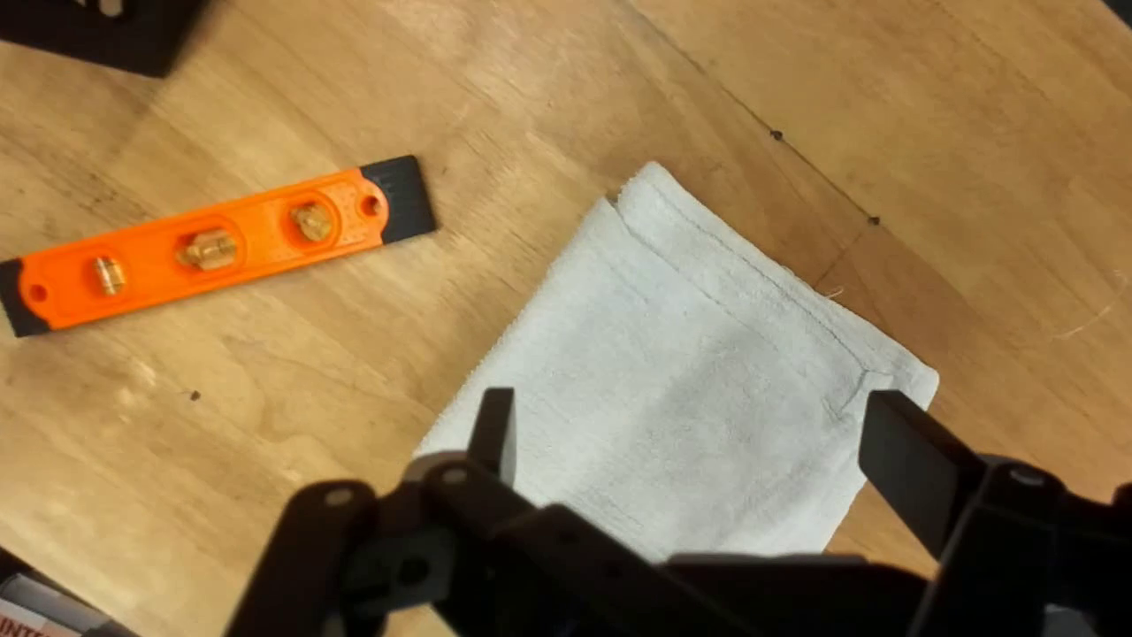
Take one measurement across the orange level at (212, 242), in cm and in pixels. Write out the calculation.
Actual size ≈ 3.9 cm
Opposite edges: (203, 208), (224, 286)
Size in pixels = √((224 − 203)² + (286 − 208)²) = 81 px
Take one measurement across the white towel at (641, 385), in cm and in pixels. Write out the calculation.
Actual size ≈ 21.3 cm
Opposite edges: (528, 302), (836, 528)
Size in pixels = √((836 − 528)² + (528 − 302)²) = 382 px
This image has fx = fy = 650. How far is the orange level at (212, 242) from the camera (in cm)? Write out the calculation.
Depth = focal length × actual size / size in pixels = 650 × 3.9 / 81 = 31.3 cm
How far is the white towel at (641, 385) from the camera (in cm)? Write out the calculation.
Depth = focal length × actual size / size in pixels = 650 × 21.3 / 382 = 36.2 cm
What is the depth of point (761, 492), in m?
0.36
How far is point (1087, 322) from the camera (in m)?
0.34
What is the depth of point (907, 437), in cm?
13.9
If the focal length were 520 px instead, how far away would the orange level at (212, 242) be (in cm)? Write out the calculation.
Depth = focal length × actual size / size in pixels = 520 × 3.9 / 81 = 25.0 cm
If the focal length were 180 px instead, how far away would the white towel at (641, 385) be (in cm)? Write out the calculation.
Depth = focal length × actual size / size in pixels = 180 × 21.3 / 382 = 10.0 cm
